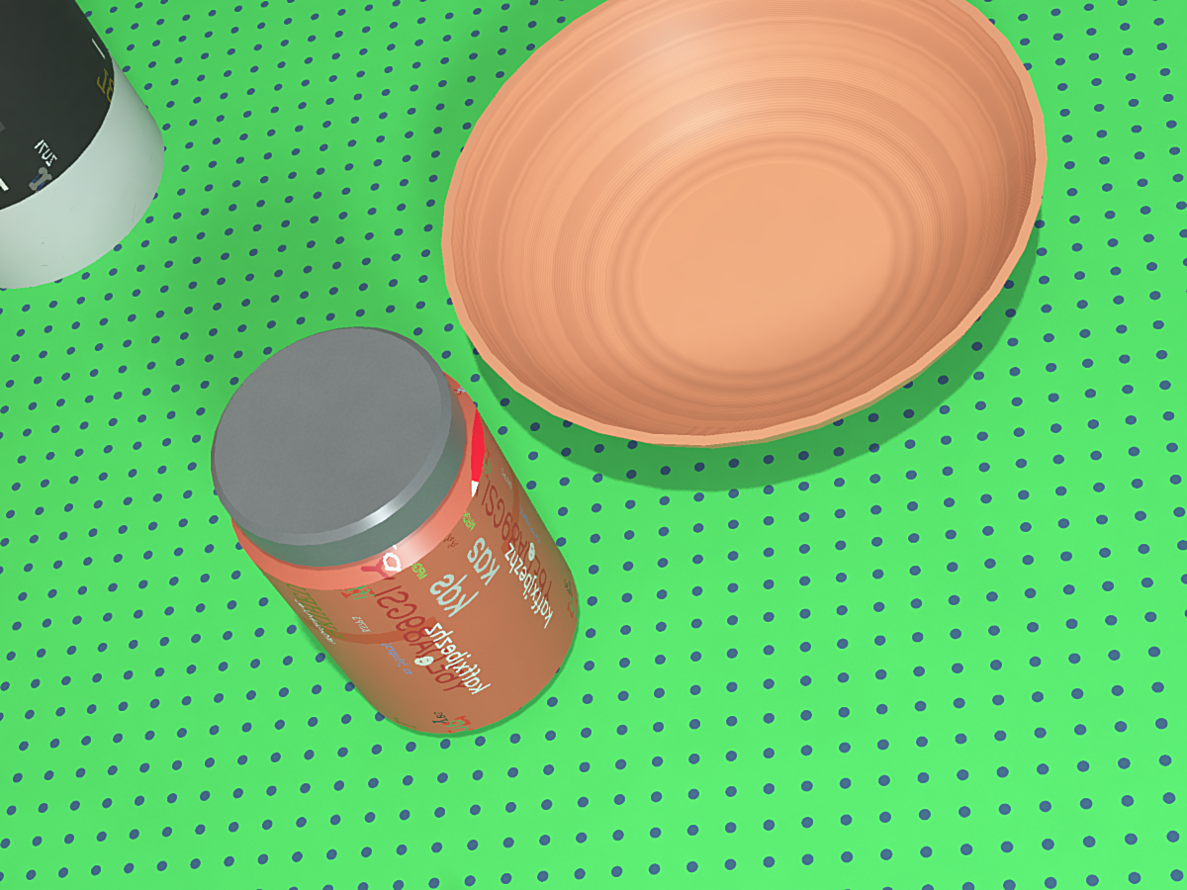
the surface at (132,177) distance from lens (cm)	77
z offset the bowl at (742,211) from the jar at (395,528) (cm)	15
spatial distance the jar at (395,528) to the bowl at (742,211) (cm)	20
the surface at (565,378) depth from viewpoint (cm)	66
the surface at (225,541) camera distance (cm)	69
